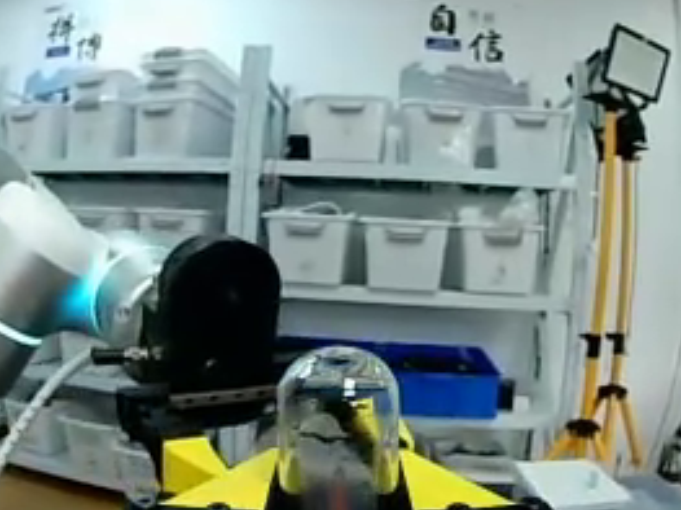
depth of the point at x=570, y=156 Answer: Approximately 1.86 m.
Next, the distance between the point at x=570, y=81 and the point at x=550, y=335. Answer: Approximately 1.07 m.
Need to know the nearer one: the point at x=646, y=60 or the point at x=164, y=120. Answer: The point at x=646, y=60.
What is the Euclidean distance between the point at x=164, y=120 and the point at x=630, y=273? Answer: Approximately 1.85 m.
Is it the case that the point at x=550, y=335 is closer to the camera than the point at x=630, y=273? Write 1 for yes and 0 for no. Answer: 0
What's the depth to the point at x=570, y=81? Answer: Approximately 2.03 m.
